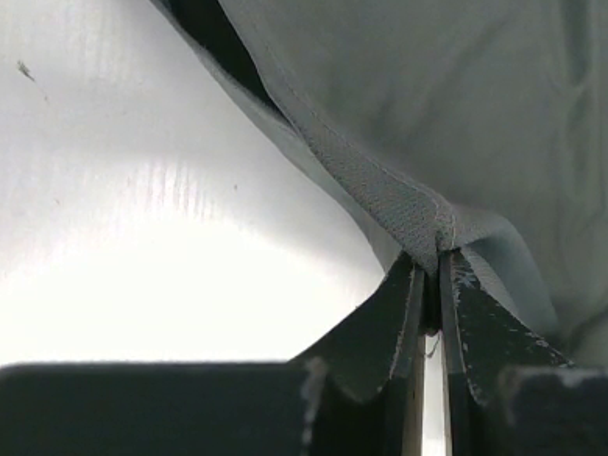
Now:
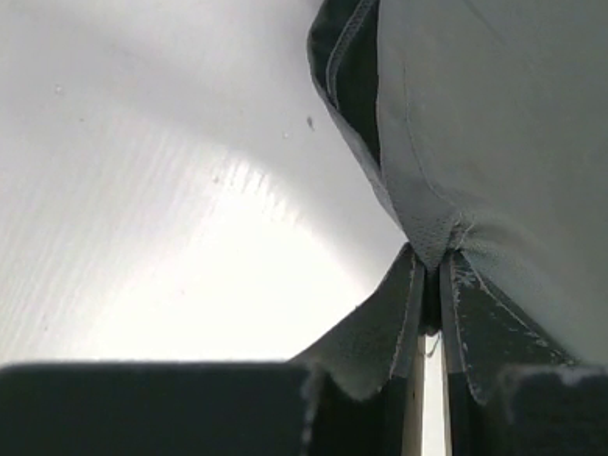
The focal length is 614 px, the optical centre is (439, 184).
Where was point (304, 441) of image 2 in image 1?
on the gripper
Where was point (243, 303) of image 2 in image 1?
[17, 327]
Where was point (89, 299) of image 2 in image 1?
out of view
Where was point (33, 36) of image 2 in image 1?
out of view
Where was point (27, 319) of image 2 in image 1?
out of view
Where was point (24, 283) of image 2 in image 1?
out of view
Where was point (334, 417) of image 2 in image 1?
on the gripper
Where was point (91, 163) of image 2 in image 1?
out of view
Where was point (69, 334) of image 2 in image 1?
out of view
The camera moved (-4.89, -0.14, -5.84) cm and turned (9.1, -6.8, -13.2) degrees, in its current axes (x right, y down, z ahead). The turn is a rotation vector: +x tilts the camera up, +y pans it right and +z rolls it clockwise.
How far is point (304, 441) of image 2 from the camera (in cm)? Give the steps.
In image 1: it moves with the camera, so can't triangulate
Estimated depth ≈ 3.7 cm
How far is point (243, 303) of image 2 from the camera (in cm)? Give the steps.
In image 1: (17, 327)
Lens distortion: too large to triangulate
Estimated depth ≈ 29.6 cm
